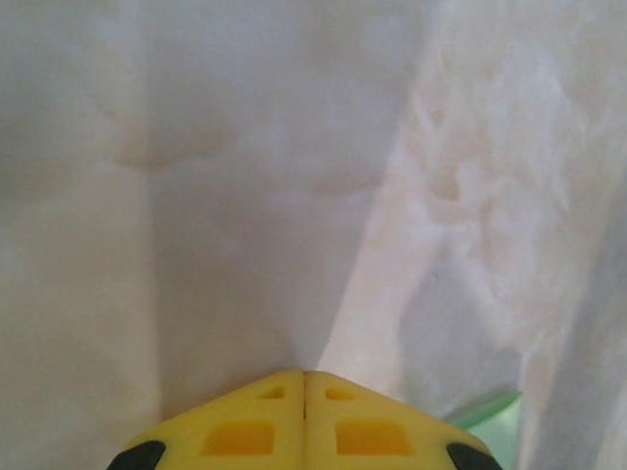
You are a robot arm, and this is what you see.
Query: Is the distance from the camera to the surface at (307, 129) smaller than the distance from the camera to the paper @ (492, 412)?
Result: yes
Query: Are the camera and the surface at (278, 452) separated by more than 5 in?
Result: no
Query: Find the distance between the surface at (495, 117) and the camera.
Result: 0.127 m
